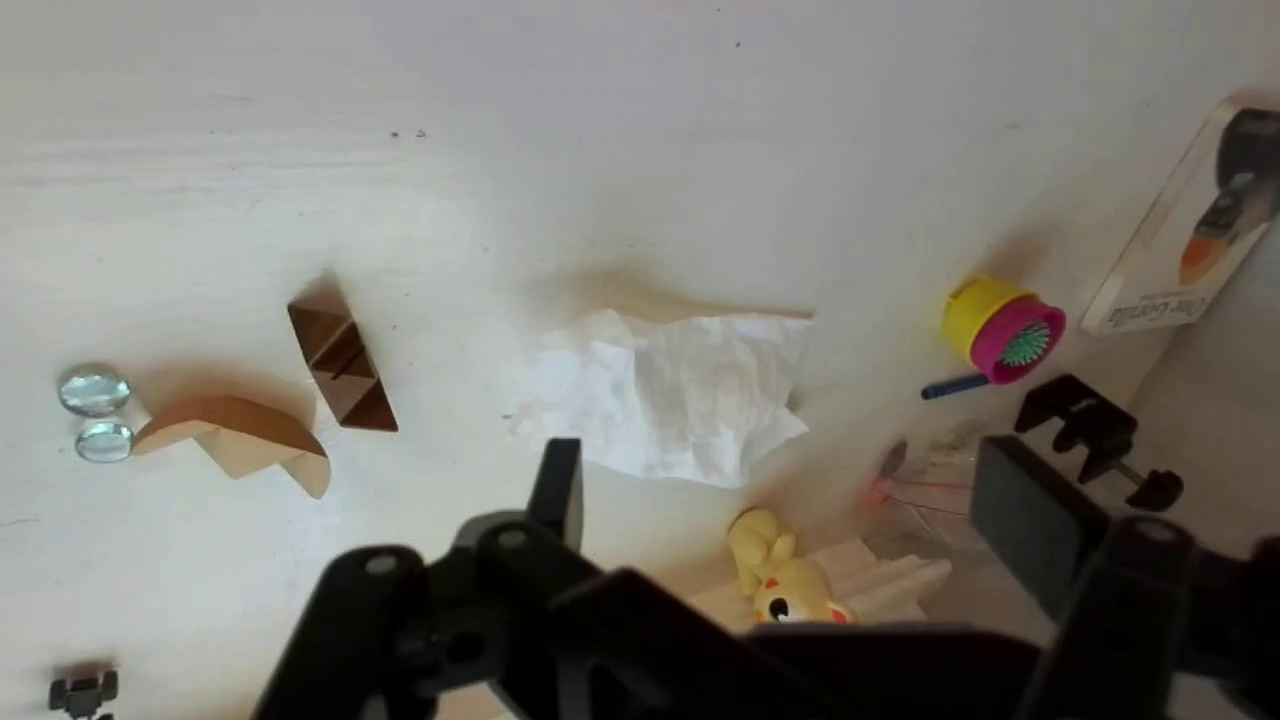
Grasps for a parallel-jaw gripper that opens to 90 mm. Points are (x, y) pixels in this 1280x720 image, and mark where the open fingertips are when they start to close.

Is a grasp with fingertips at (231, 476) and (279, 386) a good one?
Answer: Yes

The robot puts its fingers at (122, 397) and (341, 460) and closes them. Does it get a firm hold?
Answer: Yes

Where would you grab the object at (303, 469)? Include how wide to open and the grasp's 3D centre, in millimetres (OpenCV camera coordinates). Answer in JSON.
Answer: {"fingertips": [[214, 471], [274, 390]], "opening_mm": 46, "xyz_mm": [-164, 27, 300]}

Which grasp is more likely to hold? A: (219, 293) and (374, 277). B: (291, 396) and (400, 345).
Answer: B

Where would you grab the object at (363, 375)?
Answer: [[290, 383], [395, 347]]

